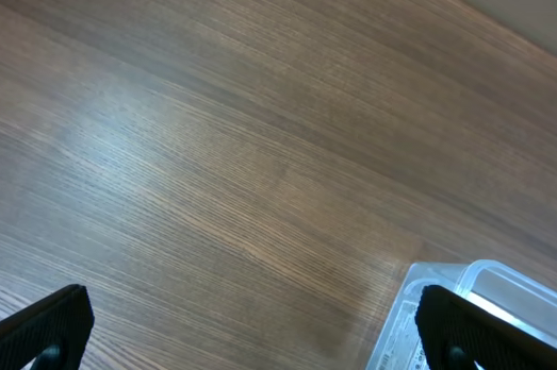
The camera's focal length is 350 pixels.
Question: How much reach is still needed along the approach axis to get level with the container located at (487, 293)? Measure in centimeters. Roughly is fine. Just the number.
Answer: 20

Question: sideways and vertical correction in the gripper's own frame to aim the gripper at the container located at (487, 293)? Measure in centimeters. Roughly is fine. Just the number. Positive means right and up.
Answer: (24, -20)

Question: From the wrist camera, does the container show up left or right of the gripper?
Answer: right

